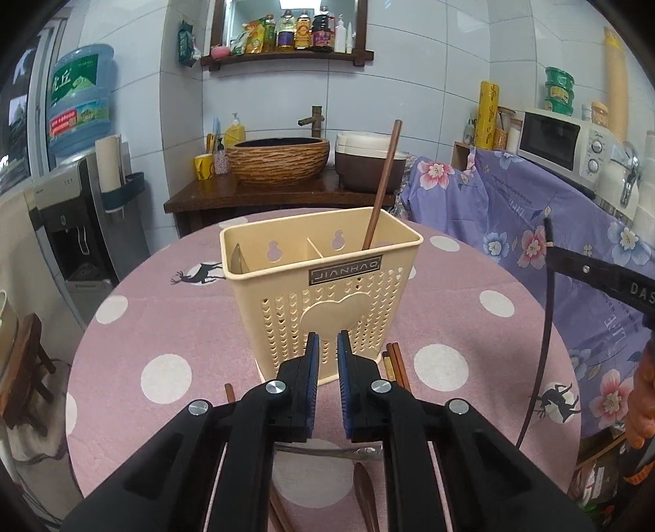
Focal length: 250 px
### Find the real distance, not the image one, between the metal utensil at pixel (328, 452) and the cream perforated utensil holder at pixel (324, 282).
156 mm

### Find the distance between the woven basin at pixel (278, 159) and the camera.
716 mm

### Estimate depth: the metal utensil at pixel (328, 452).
184 mm

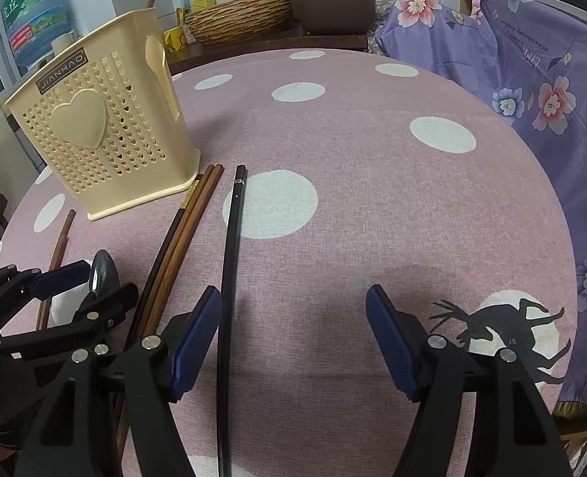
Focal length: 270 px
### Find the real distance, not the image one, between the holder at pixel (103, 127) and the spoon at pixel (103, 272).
107 mm

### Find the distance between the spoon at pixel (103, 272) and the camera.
144 mm

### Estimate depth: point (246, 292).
152 mm

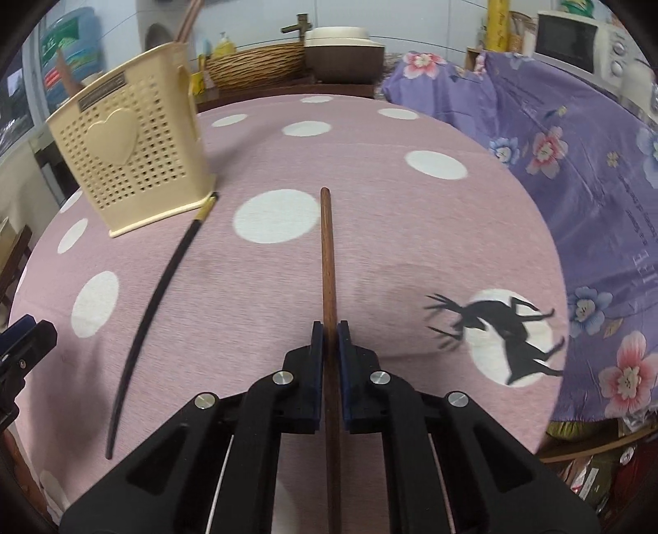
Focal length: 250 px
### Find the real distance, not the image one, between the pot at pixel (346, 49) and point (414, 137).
451 mm

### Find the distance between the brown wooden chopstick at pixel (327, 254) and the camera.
164 mm

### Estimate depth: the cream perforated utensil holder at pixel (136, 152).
153 mm

